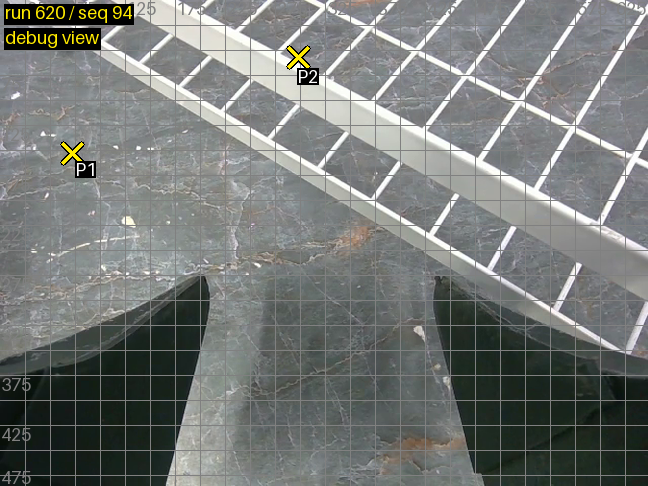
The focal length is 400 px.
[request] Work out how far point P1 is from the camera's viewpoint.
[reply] 22.7cm
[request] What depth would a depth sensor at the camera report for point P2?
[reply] 24.8cm
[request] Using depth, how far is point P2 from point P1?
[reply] 14.7cm
